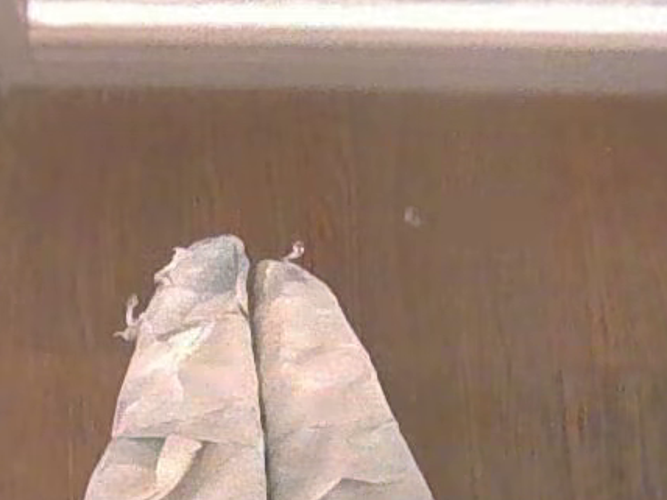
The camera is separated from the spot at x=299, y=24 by 78 cm.
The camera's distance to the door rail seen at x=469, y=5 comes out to 80 cm.
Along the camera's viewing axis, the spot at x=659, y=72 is 86 cm out.
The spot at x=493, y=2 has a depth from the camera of 81 cm.
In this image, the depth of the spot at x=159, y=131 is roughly 81 cm.
